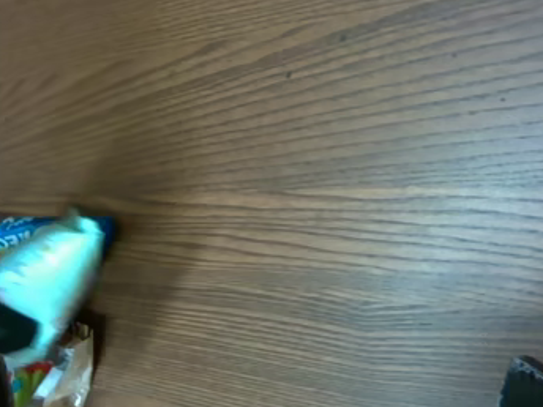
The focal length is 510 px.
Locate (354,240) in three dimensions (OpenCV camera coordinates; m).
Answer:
(0.054, 0.024, 0.341)

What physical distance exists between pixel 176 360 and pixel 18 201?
23.4 cm

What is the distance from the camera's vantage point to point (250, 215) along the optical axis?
37.6 cm

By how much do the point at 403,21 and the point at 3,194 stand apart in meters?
0.406

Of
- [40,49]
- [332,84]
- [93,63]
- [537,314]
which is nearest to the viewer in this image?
[537,314]

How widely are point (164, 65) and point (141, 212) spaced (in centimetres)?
12.4

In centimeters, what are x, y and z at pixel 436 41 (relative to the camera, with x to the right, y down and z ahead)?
(10.5, -10.3, 32.8)

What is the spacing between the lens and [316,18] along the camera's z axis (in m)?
0.365

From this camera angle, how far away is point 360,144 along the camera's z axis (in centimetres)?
34.4

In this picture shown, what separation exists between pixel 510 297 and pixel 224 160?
21.4cm

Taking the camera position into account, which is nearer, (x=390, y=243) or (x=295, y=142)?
(x=390, y=243)

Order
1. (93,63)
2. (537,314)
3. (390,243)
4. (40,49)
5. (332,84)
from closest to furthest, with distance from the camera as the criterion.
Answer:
(537,314) < (390,243) < (332,84) < (93,63) < (40,49)

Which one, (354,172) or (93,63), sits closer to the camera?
(354,172)

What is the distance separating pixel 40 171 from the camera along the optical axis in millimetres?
480

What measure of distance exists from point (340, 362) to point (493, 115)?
18.1cm

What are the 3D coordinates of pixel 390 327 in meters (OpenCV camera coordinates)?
(0.075, 0.078, 0.326)

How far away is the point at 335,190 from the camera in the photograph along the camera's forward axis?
349 mm

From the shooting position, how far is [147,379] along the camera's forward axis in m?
0.405

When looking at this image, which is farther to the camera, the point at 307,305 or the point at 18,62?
the point at 18,62

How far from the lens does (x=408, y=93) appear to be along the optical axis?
333mm

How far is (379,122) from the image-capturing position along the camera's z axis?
340 millimetres

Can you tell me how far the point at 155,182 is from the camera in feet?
1.367

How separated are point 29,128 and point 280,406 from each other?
1.157 feet
